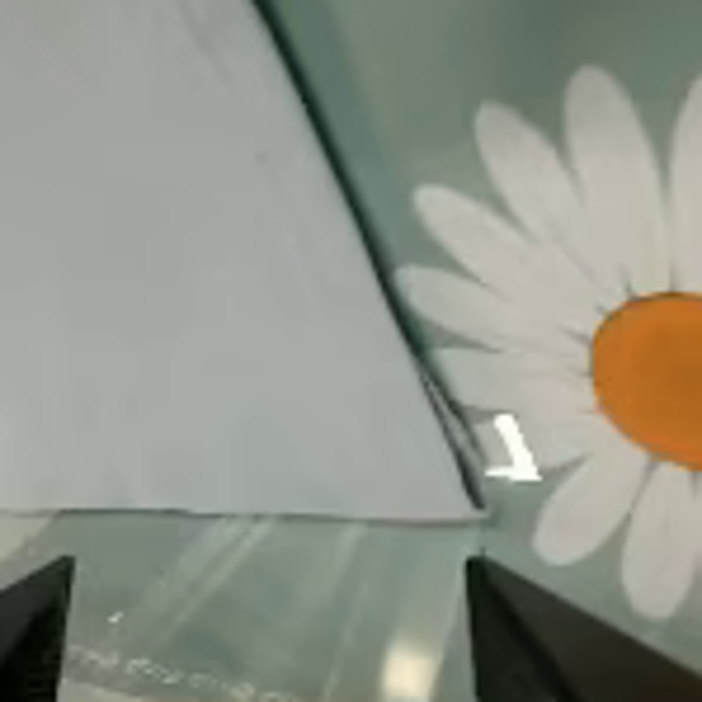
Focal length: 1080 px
- estimated 3D distance, the spot at pixel 143,275 to the spot at pixel 369,553: 10.3 cm
- the spot at pixel 256,138 depth: 24.1 cm
- camera range gap the spot at pixel 369,553 over the spot at pixel 567,242: 9.5 cm
- camera-to-spot at pixel 242,129 distance: 24.1 cm
- depth reading for the spot at pixel 398,511: 29.1 cm
- range to the spot at pixel 214,336: 28.7 cm
- camera-to-spot at pixel 143,275 distance: 28.6 cm
